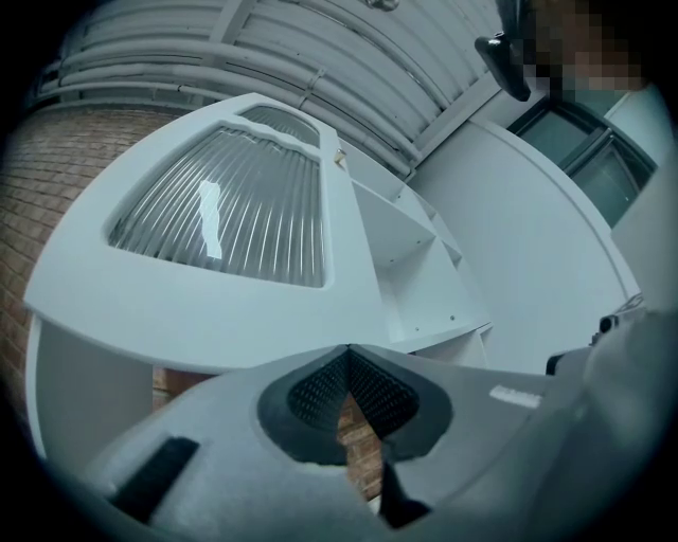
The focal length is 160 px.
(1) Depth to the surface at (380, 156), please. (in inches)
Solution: 41.5 inches
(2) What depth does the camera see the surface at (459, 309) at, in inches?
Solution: 15.9 inches
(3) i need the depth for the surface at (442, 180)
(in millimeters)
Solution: 1122 millimeters
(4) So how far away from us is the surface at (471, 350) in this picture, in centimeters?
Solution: 34.7 centimeters
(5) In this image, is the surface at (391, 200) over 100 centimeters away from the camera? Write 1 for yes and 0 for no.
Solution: 0
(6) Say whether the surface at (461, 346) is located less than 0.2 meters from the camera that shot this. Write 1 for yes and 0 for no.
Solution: 0
